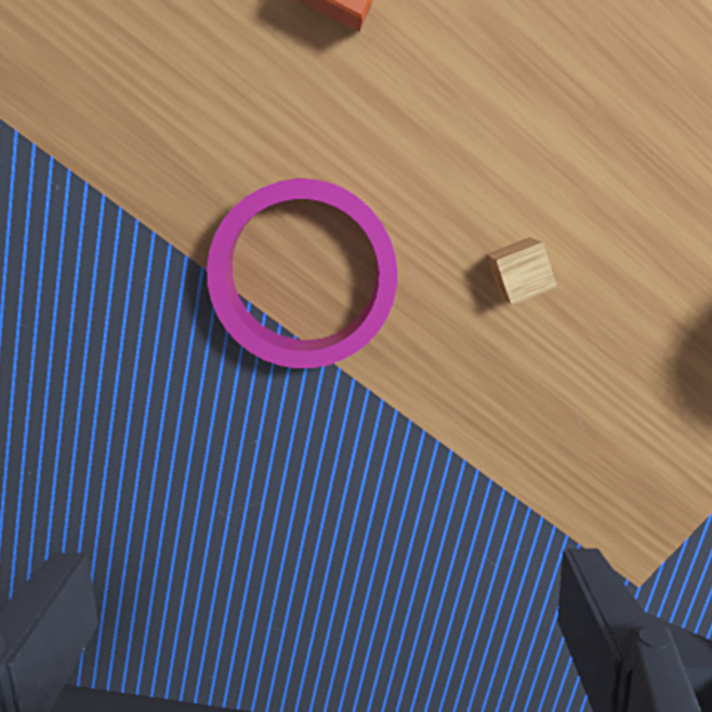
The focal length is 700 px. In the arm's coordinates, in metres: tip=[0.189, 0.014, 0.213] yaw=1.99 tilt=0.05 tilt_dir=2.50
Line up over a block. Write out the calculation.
Block: at (521, 270)
Where the gripper would land: (330, 324)
Error right in the picture: about 0.097 m
Error up in the picture: about 0.031 m
Picture right, in the arm's axes = (cos(yaw), sin(yaw)) = (cos(1.99), sin(1.99)) = (-0.407, 0.913)
Picture up, in the arm's axes = (-sin(yaw), cos(yaw)) = (-0.913, -0.407)
Move = error right * picture right + error up * picture up = 0.097 * (-0.407, 0.913) + 0.031 * (-0.913, -0.407) = (-0.068, 0.076) m
New position = tip + move = (0.189, 0.014) + (-0.068, 0.076) = (0.121, 0.090) m
Length of the move = sqrt((-0.068)^2 + 0.076^2) = 0.102 m
Lined up already (within 0.02 m)? 0.102 >= 0.02, so no
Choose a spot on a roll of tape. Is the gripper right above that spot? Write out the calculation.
Roll of tape: at (279, 343)
Where the gripper would land: (330, 324)
Error right in the picture: about -0.026 m
Error up in the picture: about -0.005 m
Picture right, in the arm's axes = (cos(yaw), sin(yaw)) = (cos(1.99), sin(1.99)) = (-0.407, 0.913)
Picture up, in the arm's axes = (-sin(yaw), cos(yaw)) = (-0.913, -0.407)
Move = error right * picture right + error up * picture up = -0.026 * (-0.407, 0.913) + (-0.005) * (-0.913, -0.407) = (0.015, -0.022) m
New position = tip + move = (0.189, 0.014) + (0.015, -0.022) = (0.204, -0.008) m
Length of the move = sqrt(0.015^2 + (-0.022)^2) = 0.027 m
Lined up (within 0.02 m)? 0.027 >= 0.02, so no
